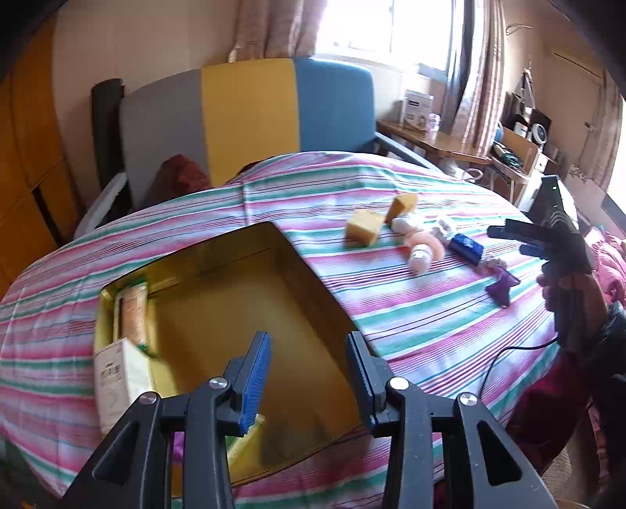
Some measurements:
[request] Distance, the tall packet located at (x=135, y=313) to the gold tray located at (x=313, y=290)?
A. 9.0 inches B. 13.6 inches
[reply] A. 9.0 inches
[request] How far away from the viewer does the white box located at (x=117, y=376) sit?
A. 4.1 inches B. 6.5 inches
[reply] B. 6.5 inches
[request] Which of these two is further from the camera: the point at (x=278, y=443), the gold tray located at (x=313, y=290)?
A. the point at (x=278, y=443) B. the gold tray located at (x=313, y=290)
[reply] B. the gold tray located at (x=313, y=290)
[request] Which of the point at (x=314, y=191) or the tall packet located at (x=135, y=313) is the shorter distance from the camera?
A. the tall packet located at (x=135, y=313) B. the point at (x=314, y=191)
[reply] A. the tall packet located at (x=135, y=313)
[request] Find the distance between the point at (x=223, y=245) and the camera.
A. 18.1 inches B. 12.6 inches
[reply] B. 12.6 inches
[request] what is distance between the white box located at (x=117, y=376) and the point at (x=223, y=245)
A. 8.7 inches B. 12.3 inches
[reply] A. 8.7 inches
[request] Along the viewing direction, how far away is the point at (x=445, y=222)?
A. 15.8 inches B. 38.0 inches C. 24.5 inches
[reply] A. 15.8 inches
